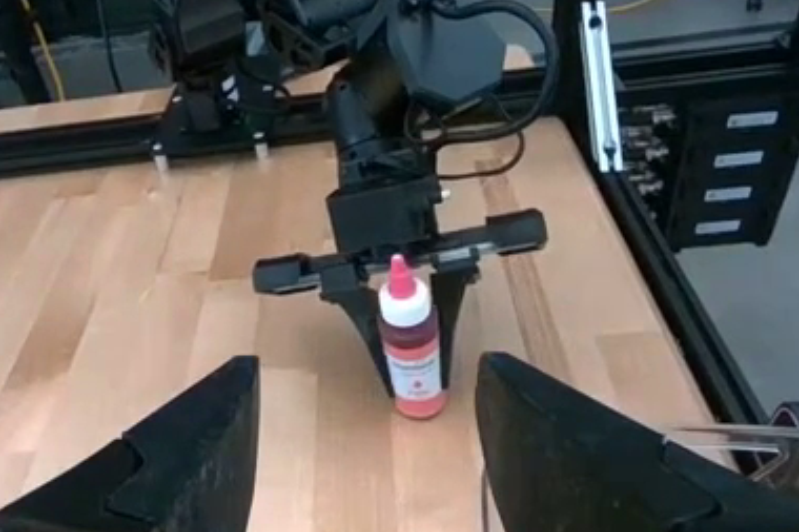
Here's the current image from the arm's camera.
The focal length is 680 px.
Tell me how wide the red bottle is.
3.1 cm
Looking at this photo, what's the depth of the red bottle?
37.4 cm
